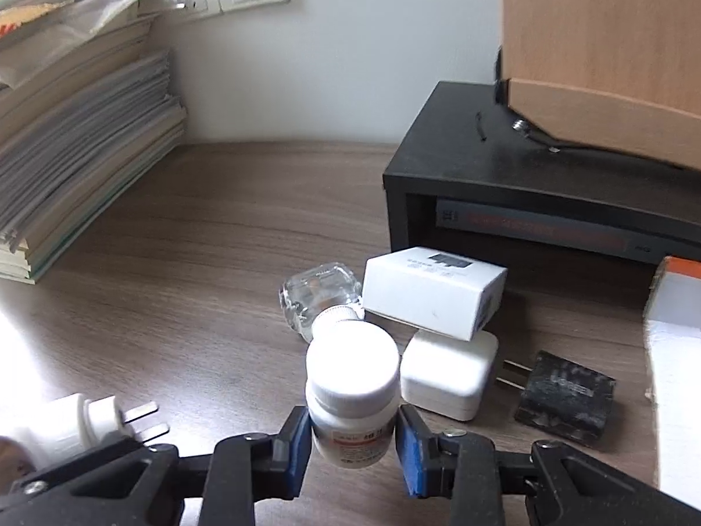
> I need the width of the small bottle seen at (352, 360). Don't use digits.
Three centimetres.
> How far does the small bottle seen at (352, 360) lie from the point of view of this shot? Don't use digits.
Twelve centimetres.
